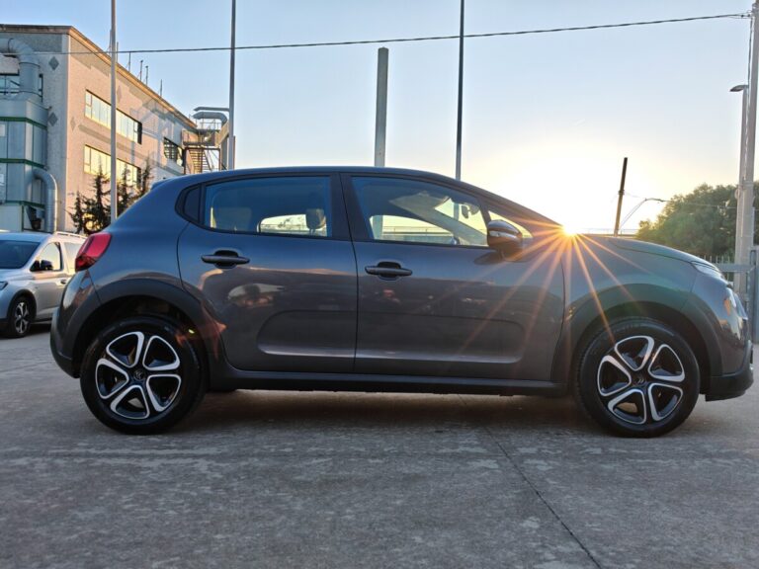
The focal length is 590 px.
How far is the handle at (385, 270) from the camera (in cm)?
293.5
